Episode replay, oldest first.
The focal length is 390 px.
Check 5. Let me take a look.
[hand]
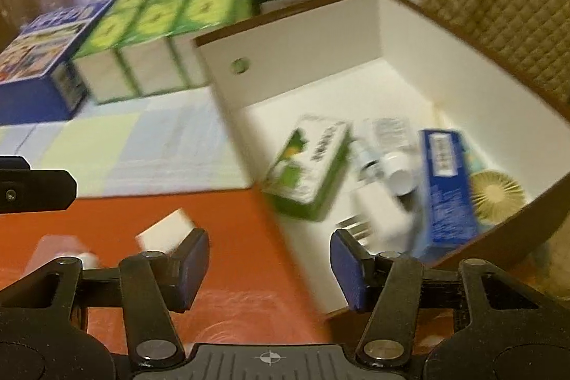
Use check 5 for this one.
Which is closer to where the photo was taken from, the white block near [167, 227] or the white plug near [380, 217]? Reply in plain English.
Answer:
The white plug is closer to the camera.
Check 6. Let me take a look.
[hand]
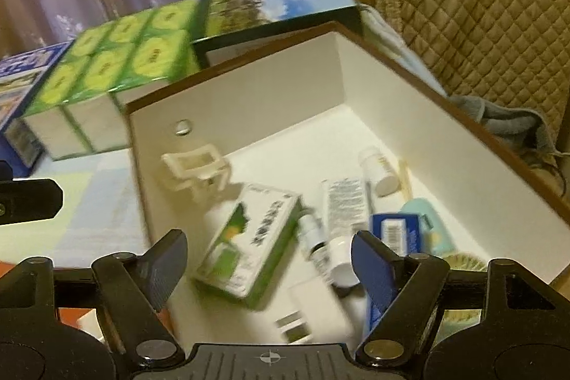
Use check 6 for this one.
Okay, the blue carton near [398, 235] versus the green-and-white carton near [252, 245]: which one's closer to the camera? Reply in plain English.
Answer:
The blue carton, by the look of it.
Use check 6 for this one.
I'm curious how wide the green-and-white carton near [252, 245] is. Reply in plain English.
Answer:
About 6.0cm.
